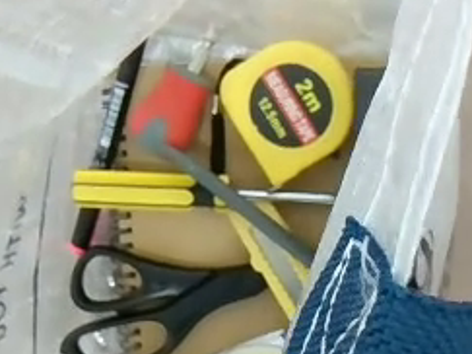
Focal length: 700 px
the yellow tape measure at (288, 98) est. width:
63 mm
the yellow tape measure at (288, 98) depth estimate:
344 mm
